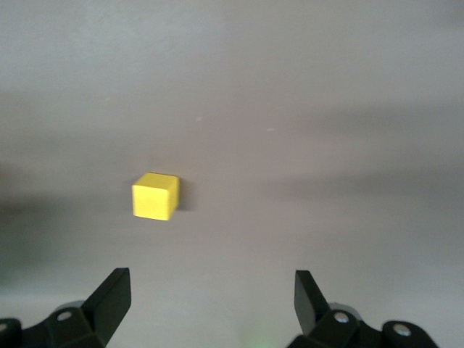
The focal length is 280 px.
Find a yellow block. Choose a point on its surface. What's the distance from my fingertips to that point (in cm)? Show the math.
Where the fingertips would meet: at (215, 277), depth ≈ 16.4 cm
Yellow block: at (155, 196), depth ≈ 37.8 cm
Forward = object depth - fingertip depth = 37.8 - 16.4 = 21.4 cm
Right of the fingertips ≈ -9.5 cm
Down from the fingertips ≈ -3.0 cm
Straight-line distance = √(forward² + right² + down²) = √(21.4² + (-9.5)² + (-3.0)²) = 23.6 cm
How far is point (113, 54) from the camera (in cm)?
36.2
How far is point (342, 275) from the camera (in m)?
0.45
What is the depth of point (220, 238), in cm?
45.2
